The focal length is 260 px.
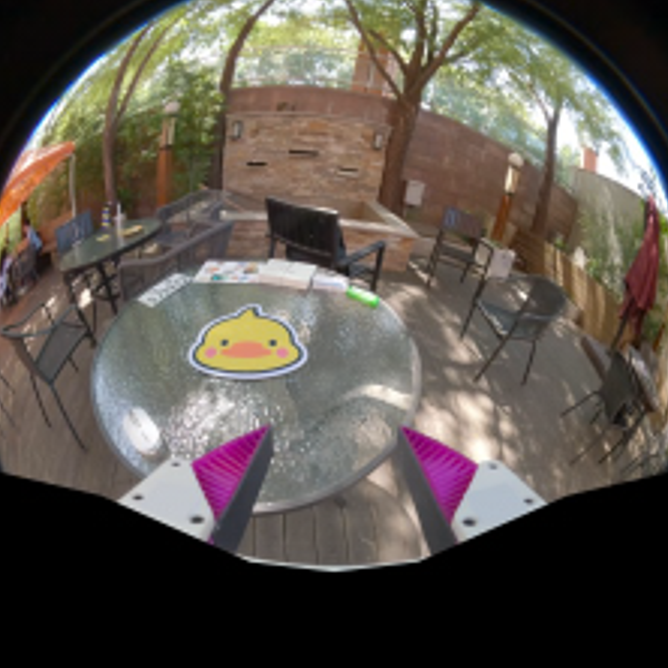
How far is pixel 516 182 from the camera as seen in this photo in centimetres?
275.2

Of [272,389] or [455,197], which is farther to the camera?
[455,197]

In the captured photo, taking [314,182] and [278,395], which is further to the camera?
[314,182]

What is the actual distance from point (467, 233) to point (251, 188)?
10.853 feet

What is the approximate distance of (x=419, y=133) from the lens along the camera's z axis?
3297 mm

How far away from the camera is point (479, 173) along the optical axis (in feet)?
12.225

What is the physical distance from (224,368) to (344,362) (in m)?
0.242

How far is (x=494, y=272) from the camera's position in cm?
309.2

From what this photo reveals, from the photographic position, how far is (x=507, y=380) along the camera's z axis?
5.407 ft

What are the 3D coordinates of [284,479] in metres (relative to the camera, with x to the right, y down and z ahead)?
(-0.071, 0.208, 0.330)

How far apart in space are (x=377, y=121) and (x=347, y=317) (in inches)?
165.37

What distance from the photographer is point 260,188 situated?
3676mm

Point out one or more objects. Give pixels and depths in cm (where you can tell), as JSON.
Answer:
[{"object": "brick wall", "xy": [314, 142], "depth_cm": 327.5}, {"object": "yellow duck-shaped mouse mat", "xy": [245, 347], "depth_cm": 52.7}, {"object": "round glass table", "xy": [148, 395]}, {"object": "long dark table", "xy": [133, 245], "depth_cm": 97.0}]

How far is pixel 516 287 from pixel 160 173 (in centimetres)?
544.8

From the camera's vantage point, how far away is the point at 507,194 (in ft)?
9.717

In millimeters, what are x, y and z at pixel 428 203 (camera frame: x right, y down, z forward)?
(1741, -2404, 4186)

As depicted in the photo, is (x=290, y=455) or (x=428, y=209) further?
(x=428, y=209)

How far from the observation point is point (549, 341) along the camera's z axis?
222.2 cm
